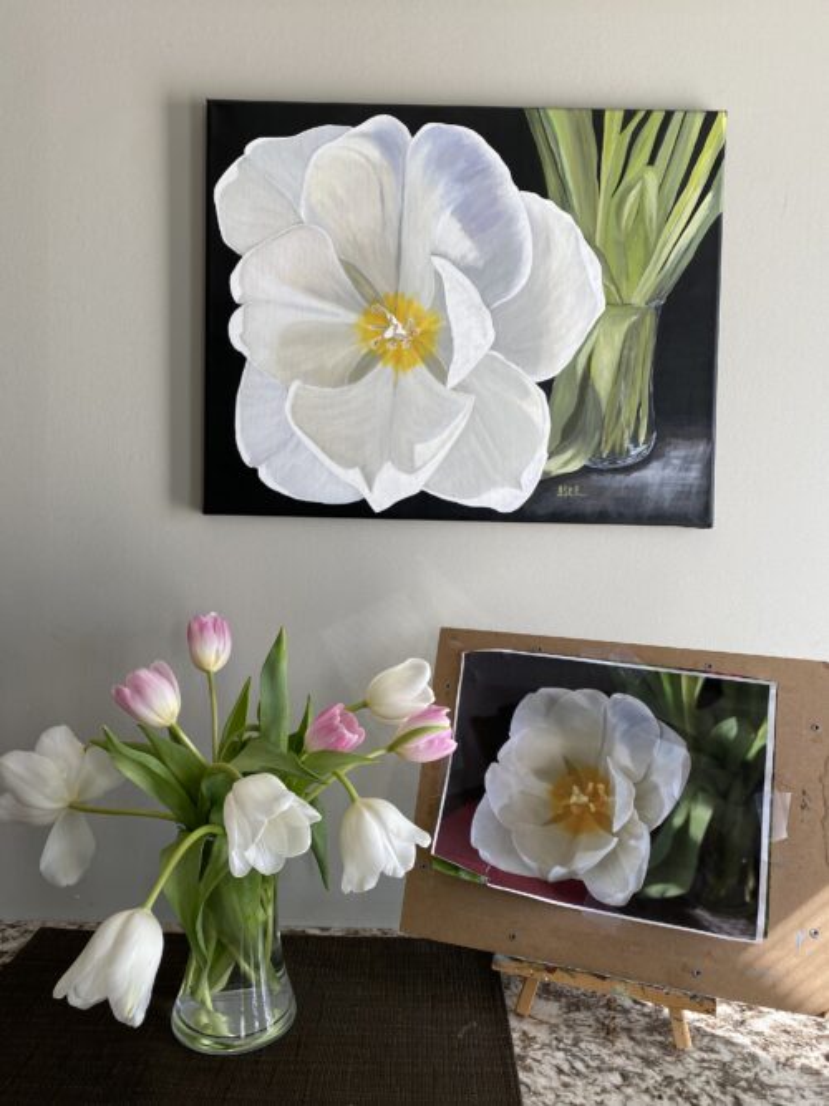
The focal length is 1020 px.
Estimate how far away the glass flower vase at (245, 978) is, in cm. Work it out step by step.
Edges: (232, 899), (232, 1054)
Physical span: about 14.6 cm
Span in the image = 1054 - 899 = 155 px
Distance from the camera = focal length * physical span / span in the image = 1020 * 14.6 / 155 = 96.1 cm
